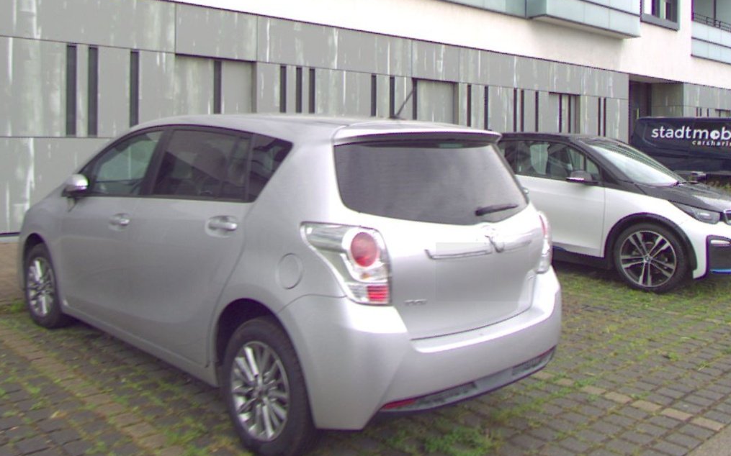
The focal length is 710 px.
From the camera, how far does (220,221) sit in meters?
3.67

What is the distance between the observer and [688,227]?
731 centimetres

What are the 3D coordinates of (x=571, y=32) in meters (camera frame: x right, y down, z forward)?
(5.25, -4.85, 18.50)

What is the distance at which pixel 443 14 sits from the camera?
14792mm

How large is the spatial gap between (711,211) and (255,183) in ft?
18.2

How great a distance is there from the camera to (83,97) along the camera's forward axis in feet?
30.8

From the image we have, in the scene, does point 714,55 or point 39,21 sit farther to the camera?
point 714,55

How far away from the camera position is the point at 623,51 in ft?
67.3

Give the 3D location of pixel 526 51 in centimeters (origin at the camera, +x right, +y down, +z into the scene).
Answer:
(380, -406, 1708)

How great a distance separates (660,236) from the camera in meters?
7.69

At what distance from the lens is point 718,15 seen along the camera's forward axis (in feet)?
95.8

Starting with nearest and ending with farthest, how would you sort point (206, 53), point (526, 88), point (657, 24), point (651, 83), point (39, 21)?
point (39, 21)
point (206, 53)
point (526, 88)
point (657, 24)
point (651, 83)

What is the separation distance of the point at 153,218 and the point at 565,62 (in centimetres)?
1617

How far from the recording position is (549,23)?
58.2ft

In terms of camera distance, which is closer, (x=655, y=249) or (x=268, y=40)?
(x=655, y=249)

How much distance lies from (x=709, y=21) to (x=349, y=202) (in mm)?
30772

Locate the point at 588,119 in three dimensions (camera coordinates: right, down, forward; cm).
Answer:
(587, -283, 1947)

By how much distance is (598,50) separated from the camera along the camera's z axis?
64.2 ft

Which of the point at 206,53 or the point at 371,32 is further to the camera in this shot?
the point at 371,32

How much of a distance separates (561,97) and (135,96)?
477 inches

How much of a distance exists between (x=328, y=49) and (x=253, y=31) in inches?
67.1

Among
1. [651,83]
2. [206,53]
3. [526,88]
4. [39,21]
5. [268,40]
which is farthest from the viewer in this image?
[651,83]

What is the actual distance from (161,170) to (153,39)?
6.49 m
